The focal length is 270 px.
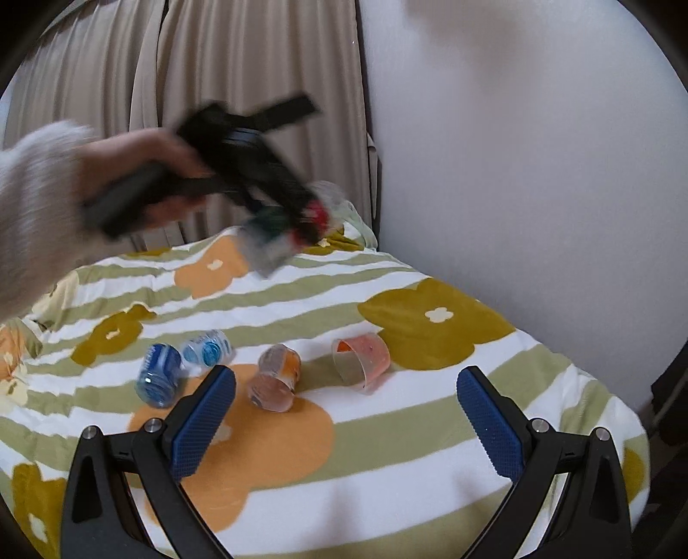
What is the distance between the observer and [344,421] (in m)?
0.291

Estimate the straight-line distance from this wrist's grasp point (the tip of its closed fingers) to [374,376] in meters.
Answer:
0.213

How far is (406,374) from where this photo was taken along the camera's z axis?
1.162 ft

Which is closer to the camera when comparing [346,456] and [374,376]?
[346,456]

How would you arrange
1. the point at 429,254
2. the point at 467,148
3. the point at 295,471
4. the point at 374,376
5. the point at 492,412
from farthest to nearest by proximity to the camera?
the point at 429,254
the point at 467,148
the point at 374,376
the point at 295,471
the point at 492,412

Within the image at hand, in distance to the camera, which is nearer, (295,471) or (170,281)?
(295,471)

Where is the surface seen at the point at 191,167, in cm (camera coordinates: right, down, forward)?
(-11.7, -9.5, 16.3)

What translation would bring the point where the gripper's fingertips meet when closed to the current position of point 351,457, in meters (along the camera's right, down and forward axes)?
(0.006, 0.139, 0.115)

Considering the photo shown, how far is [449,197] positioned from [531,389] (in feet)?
2.109

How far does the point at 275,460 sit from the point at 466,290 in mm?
739

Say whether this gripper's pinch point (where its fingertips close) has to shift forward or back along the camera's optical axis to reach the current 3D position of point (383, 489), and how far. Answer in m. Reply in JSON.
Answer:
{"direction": "forward", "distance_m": 0.077}

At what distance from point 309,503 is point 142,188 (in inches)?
11.97

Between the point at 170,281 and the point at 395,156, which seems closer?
the point at 170,281

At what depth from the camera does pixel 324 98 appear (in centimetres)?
97.4

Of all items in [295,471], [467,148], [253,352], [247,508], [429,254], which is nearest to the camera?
[247,508]

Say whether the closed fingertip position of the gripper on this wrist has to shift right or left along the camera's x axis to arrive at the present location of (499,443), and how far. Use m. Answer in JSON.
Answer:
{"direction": "right", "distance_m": 0.053}

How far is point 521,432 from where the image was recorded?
0.063 meters

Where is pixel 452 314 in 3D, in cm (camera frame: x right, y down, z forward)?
(19.8, 4.2, 46.4)

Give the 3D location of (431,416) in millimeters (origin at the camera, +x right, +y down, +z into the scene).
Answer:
(103, 149, 284)

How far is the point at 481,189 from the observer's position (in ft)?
2.035

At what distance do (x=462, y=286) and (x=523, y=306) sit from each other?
0.241 meters

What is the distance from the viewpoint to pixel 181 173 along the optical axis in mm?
160

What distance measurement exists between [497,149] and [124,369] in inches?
38.15

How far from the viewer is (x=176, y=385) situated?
0.338 m

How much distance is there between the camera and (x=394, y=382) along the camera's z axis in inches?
13.55

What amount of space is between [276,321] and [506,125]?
2.301 feet

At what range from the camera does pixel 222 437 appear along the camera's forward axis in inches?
10.32
